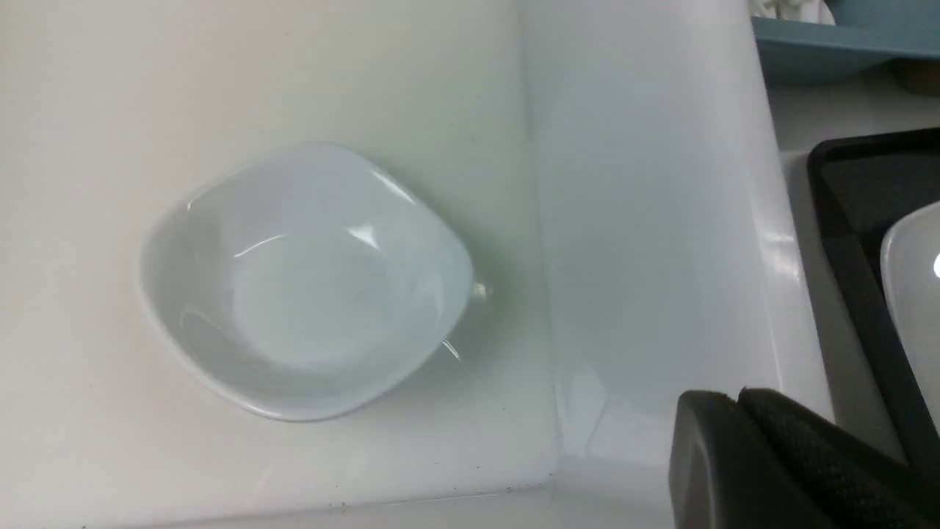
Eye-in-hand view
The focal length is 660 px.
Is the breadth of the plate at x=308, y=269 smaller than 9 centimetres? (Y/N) N.
